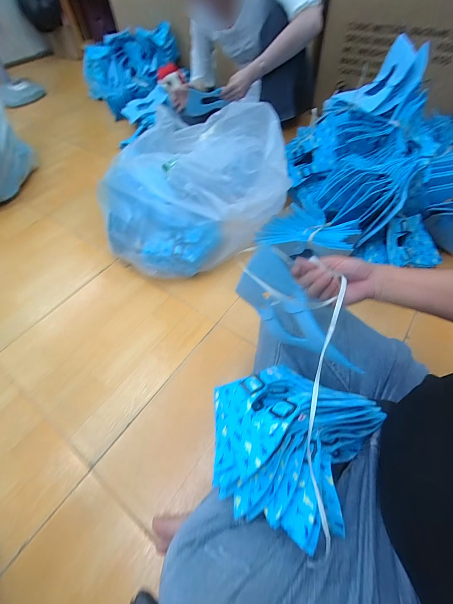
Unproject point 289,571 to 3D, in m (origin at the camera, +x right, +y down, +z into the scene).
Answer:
(0.068, 0.288, 0.289)

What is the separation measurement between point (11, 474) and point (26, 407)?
127 mm

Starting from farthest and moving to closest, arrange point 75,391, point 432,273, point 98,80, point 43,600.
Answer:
point 98,80
point 75,391
point 43,600
point 432,273

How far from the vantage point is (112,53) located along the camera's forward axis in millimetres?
1543

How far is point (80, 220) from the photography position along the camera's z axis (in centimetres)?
95.3

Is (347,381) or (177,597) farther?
(347,381)

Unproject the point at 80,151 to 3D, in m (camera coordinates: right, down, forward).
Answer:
(-0.725, -0.750, 1.347)

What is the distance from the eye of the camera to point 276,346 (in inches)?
19.55

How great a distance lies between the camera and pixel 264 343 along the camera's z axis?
529 millimetres

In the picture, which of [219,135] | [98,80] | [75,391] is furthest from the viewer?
[98,80]

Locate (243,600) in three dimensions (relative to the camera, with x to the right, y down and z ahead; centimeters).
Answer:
(1.7, 29.7, 27.0)

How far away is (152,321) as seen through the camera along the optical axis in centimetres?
72.0

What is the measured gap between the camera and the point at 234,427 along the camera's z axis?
360 millimetres

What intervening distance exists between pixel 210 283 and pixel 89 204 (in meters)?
0.57

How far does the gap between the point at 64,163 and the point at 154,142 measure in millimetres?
613

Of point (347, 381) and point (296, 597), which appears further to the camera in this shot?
point (347, 381)

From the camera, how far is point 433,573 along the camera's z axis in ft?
0.94

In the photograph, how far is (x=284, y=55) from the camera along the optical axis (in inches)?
34.07

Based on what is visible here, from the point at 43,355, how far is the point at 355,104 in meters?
1.07

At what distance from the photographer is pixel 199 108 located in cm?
105.5

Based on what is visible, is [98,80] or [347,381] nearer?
[347,381]

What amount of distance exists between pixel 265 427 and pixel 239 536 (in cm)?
11.9

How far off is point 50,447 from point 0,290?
0.53m
